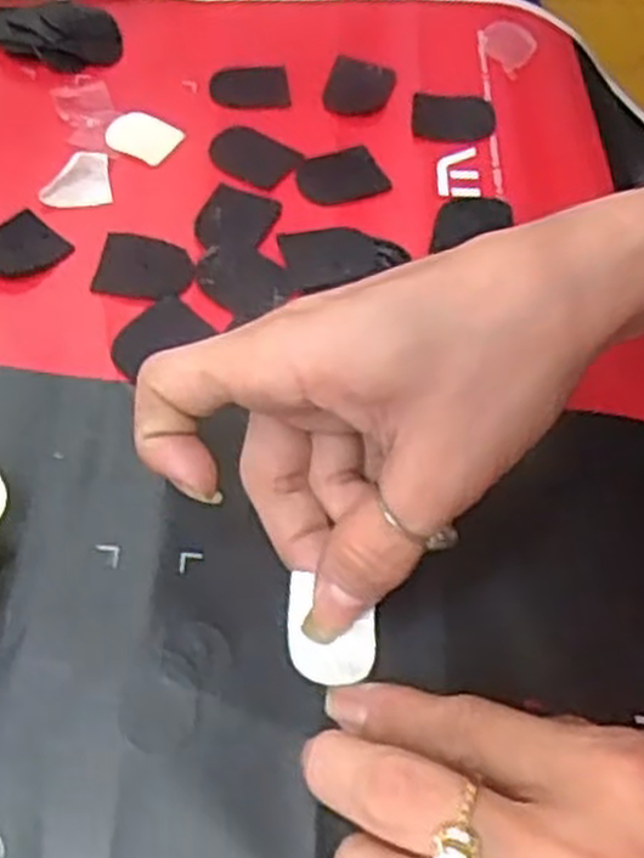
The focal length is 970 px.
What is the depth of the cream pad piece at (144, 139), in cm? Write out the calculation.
Edge pixels: (109, 124), (175, 150)
Actual span ≈ 3.0 cm
Span in pixels = √((175 - 109)² + (150 - 124)²) = 71 px
Distance from the camera = focal length × actual span / span in pixels = 970 × 3.0 / 71 = 41.0 cm
